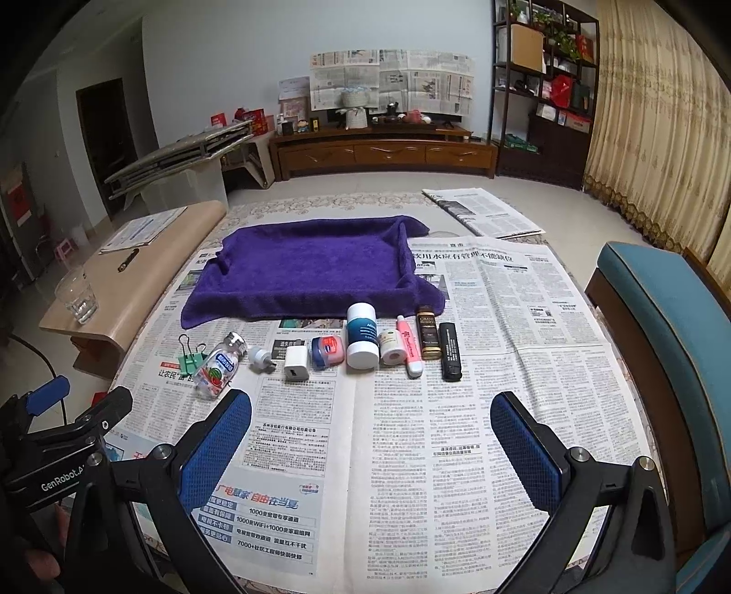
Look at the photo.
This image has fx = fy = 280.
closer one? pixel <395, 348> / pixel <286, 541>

Pixel <286, 541>.

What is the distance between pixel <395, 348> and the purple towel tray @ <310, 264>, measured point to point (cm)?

Roughly 23.3 centimeters.

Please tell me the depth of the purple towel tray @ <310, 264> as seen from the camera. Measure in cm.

Roughly 45.9 centimeters.

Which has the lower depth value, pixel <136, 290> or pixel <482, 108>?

Pixel <136, 290>.

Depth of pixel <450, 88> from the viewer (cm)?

Roughly 162.8 centimeters.

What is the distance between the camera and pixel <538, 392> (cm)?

Roughly 27.5 centimeters.

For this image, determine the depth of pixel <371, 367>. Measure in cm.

Roughly 31.4 centimeters.

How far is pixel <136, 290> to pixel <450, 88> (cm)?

Roughly 236.5 centimeters.

